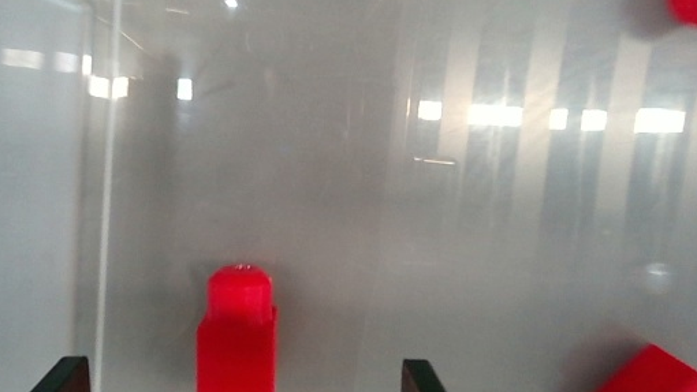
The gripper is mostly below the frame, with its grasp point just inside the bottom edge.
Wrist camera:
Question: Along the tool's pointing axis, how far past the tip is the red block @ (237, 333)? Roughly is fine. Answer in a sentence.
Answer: The forward offset of the red block @ (237, 333) from the gripper's fingertips along the tool axis is 4 centimetres.

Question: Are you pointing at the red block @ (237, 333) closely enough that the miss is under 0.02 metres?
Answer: yes

